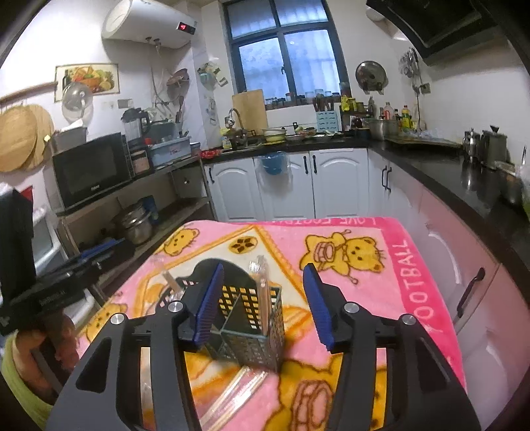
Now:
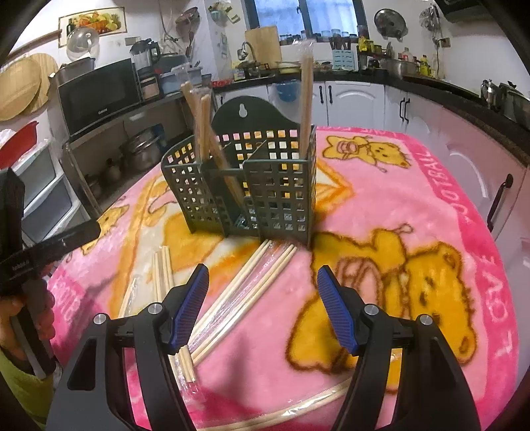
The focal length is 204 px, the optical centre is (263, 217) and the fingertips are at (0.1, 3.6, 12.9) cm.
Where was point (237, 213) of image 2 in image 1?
[219, 343]
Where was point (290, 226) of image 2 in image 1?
[261, 361]
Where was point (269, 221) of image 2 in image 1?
[245, 358]
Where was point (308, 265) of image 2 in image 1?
[276, 387]
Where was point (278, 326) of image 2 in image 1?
[253, 428]
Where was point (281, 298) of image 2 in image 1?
[255, 409]
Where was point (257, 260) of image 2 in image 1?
[237, 382]
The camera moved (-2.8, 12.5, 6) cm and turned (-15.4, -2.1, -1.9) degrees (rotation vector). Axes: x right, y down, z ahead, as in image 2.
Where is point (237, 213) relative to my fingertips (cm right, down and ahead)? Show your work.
In image 1: (219, 343)
Lens distortion: too large to triangulate
Estimated depth ≈ 25.7 cm
Right of the camera = (x - centre x) · depth / focal length = (237 - 263) · 25.7 / 204 = -3.3 cm
Down from the camera = (y - centre y) · depth / focal length = (213 - 217) · 25.7 / 204 = -0.5 cm
Offset = (right, down, depth) - fingertips = (-3.3, -0.5, 25.7) - (0.1, 3.6, 12.9) = (-3.4, -4.1, 12.8) cm
Is that point where the fingertips would close? no
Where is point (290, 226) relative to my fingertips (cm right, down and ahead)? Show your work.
In image 1: (261, 361)
Lens distortion: too large to triangulate
Estimated depth ≈ 22.7 cm
Right of the camera = (x - centre x) · depth / focal length = (290 - 263) · 22.7 / 204 = 3.0 cm
Down from the camera = (y - centre y) · depth / focal length = (226 - 217) · 22.7 / 204 = 1.0 cm
Offset = (right, down, depth) - fingertips = (3.0, 1.0, 22.7) - (0.1, 3.6, 12.9) = (2.9, -2.6, 9.8) cm
Is that point where the fingertips would close? no
